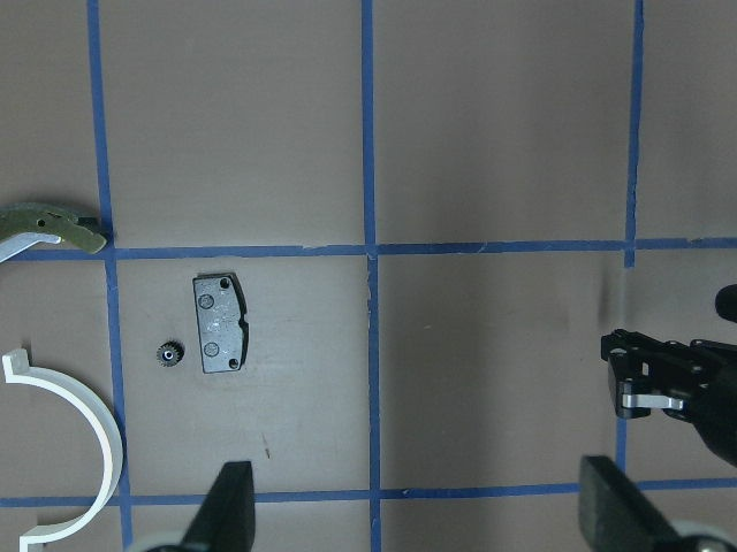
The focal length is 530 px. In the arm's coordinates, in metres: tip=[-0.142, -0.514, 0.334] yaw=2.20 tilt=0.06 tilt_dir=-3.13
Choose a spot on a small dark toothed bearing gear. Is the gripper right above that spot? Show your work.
Small dark toothed bearing gear: pixel (169, 353)
Where the gripper would land: (375, 315)
Offset right in the picture ≈ -0.191 m
Offset up in the picture ≈ -0.030 m
Picture right, in the arm's axes = (cos(yaw), sin(yaw)) = (cos(2.20), sin(2.20)) = (-0.589, 0.808)
Picture up, in the arm's axes = (-sin(yaw), cos(yaw)) = (-0.808, -0.589)
Move = offset right * picture right + offset up * picture up = -0.191 * (-0.589, 0.808) + (-0.030) * (-0.808, -0.589) = (0.137, -0.137) m
Target = tip + move = (-0.142, -0.514) + (0.137, -0.137) = (-0.005, -0.651) m
Distance to move = sqrt(0.137^2 + (-0.137)^2) = 0.194 m
Lined up (within 0.02 m)? 0.194 >= 0.02, so no
